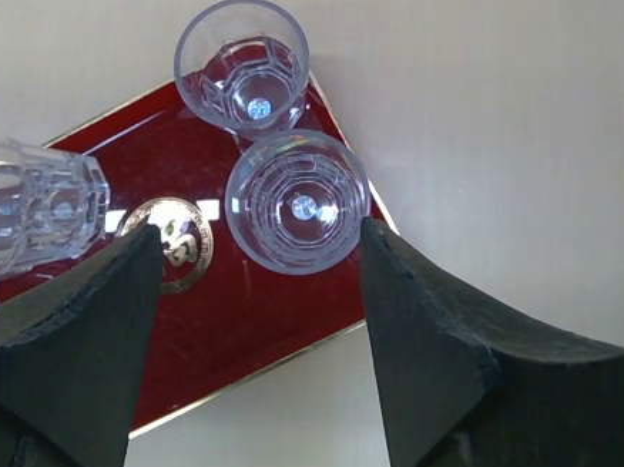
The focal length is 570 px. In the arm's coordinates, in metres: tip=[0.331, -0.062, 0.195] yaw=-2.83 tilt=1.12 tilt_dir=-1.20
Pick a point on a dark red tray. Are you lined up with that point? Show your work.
Dark red tray: pixel (237, 318)
Going straight down, the gripper lands at: (297, 259)
Error right in the picture ≈ -0.040 m
Error up in the picture ≈ -0.027 m
Picture right, in the arm's axes = (cos(yaw), sin(yaw)) = (cos(-2.83), sin(-2.83)) = (-0.952, -0.307)
Picture up, in the arm's axes = (-sin(yaw), cos(yaw)) = (0.307, -0.952)
Move = error right × picture right + error up × picture up = -0.040 × (-0.952, -0.307) + (-0.027) × (0.307, -0.952) = (0.030, 0.038) m
New position = tip + move = (0.331, -0.062) + (0.030, 0.038) = (0.361, -0.024) m
Distance to move = √(0.030² + 0.038²) = 0.048 m
Lined up (within 0.02 m)? 0.048 ≥ 0.02, so no
